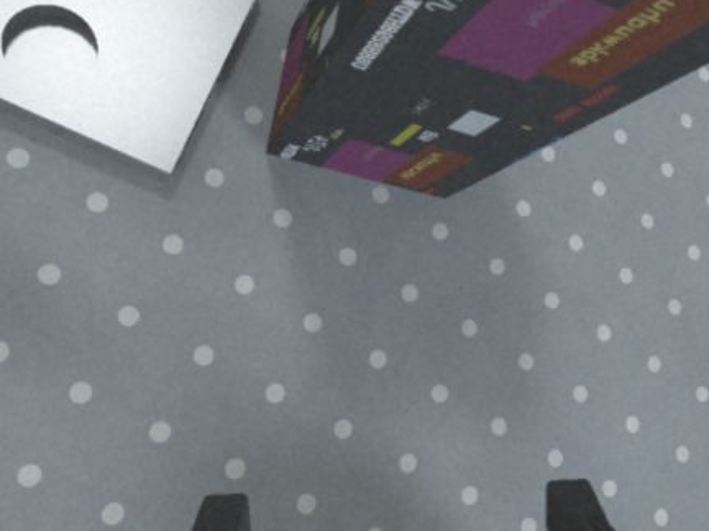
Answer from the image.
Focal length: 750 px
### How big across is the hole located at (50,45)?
2 centimeters

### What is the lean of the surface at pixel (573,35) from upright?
0 degrees

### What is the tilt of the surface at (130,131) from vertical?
90 degrees

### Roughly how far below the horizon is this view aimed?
71 degrees

